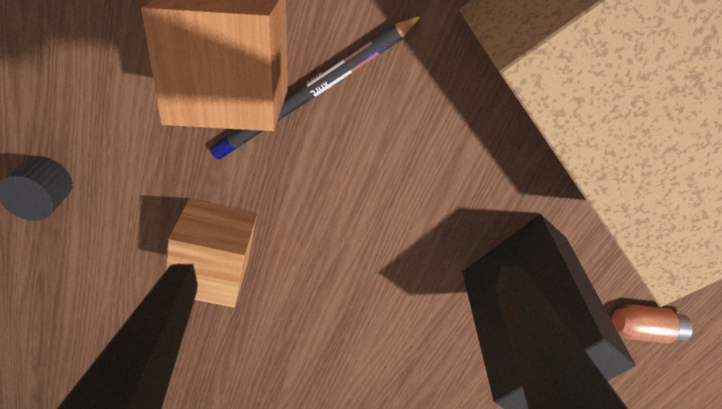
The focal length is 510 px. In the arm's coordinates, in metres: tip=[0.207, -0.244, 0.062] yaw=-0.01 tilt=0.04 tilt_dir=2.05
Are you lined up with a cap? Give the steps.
Cap: at (35, 188)
Going straight down, the gripper lands at: (355, 82)
Gap right in the image ≈ -0.172 m
Gap up in the image ≈ -0.055 m
Image right, in the arm's axes = (cos(yaw), sin(yaw)) = (cos(-0.01), sin(-0.01)) = (1.000, -0.010)
Image up, in the arm's axes = (-sin(yaw), cos(yaw)) = (0.010, 1.000)
Move = gap right × image right + gap up × image up = -0.172 × (1.000, -0.010) + (-0.055) × (0.010, 1.000) = (-0.173, -0.053) m
Goal = tip + move = (0.207, -0.244) + (-0.173, -0.053) = (0.034, -0.297) m
Distance to move = √((-0.173)² + (-0.053)²) = 0.181 m
Lined up (within 0.02 m)? 0.181 ≥ 0.02, so no
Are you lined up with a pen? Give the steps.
Pen: at (322, 82)
Going straight down, the gripper lands at: (355, 82)
Gap right in the image ≈ -0.017 m
Gap up in the image ≈ 0.003 m
Image right, in the arm's axes = (cos(yaw), sin(yaw)) = (cos(-0.01), sin(-0.01)) = (1.000, -0.010)
Image up, in the arm's axes = (-sin(yaw), cos(yaw)) = (0.010, 1.000)
Move = gap right × image right + gap up × image up = -0.017 × (1.000, -0.010) + 0.003 × (0.010, 1.000) = (-0.017, 0.003) m
Goal = tip + move = (0.207, -0.244) + (-0.017, 0.003) = (0.190, -0.241) m
Distance to move = √((-0.017)² + 0.003²) = 0.017 m
Lined up (within 0.02 m)? 0.017 < 0.02, so yes
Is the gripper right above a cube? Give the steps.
Cube: at (213, 248)
Going straight down, the gripper lands at: (355, 82)
Gap right in the image ≈ -0.075 m
Gap up in the image ≈ -0.080 m
Image right, in the arm's axes = (cos(yaw), sin(yaw)) = (cos(-0.01), sin(-0.01)) = (1.000, -0.010)
Image up, in the arm's axes = (-sin(yaw), cos(yaw)) = (0.010, 1.000)
Move = gap right × image right + gap up × image up = -0.075 × (1.000, -0.010) + (-0.080) × (0.010, 1.000) = (-0.076, -0.079) m
Goal = tip + move = (0.207, -0.244) + (-0.076, -0.079) = (0.131, -0.323) m
Distance to move = √((-0.076)² + (-0.079)²) = 0.110 m
Lined up (within 0.02 m)? 0.110 ≥ 0.02, so no
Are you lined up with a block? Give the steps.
Block: at (218, 61)
Going straight down, the gripper lands at: (355, 82)
Gap right in the image ≈ -0.056 m
Gap up in the image ≈ 0.026 m
Image right, in the arm's axes = (cos(yaw), sin(yaw)) = (cos(-0.01), sin(-0.01)) = (1.000, -0.010)
Image up, in the arm's axes = (-sin(yaw), cos(yaw)) = (0.010, 1.000)
Move = gap right × image right + gap up × image up = -0.056 × (1.000, -0.010) + 0.026 × (0.010, 1.000) = (-0.056, 0.027) m
Goal = tip + move = (0.207, -0.244) + (-0.056, 0.027) = (0.151, -0.217) m
Distance to move = √((-0.056)² + 0.027²) = 0.062 m
Lined up (within 0.02 m)? 0.062 ≥ 0.02, so no
